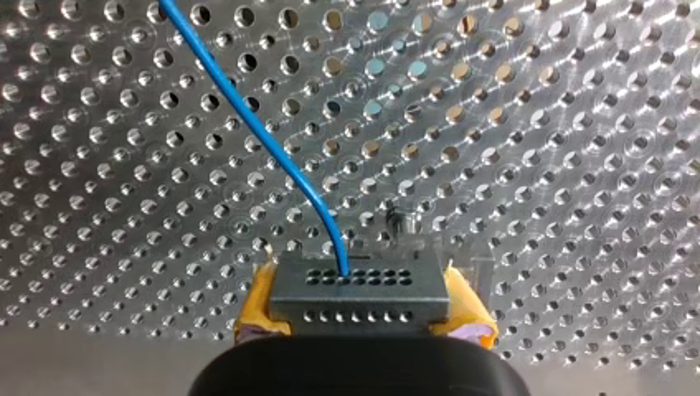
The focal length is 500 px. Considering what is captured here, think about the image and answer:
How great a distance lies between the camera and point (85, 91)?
0.247 m

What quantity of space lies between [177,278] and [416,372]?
0.821 feet

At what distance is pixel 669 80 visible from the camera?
229 mm

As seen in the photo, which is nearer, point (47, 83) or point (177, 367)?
point (47, 83)

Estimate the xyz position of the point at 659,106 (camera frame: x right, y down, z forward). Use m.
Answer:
(0.145, -0.050, 0.235)

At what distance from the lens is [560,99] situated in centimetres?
23.6

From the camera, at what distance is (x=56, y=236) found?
11.38 inches

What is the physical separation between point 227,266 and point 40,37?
15.0 cm

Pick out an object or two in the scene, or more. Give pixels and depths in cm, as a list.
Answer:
- dark grey connector (360, 291): 11.6 cm

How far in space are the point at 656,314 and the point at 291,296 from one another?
0.868ft

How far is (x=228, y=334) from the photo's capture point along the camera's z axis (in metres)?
0.317

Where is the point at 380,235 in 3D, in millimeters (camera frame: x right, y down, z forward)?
(16, 13, 278)

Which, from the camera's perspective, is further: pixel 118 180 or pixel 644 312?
pixel 644 312

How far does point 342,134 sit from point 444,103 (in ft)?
0.172

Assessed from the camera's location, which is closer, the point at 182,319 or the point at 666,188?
the point at 666,188

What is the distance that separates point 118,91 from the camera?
24.7 centimetres

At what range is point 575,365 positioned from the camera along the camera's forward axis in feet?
1.029

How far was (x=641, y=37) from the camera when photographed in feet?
0.726
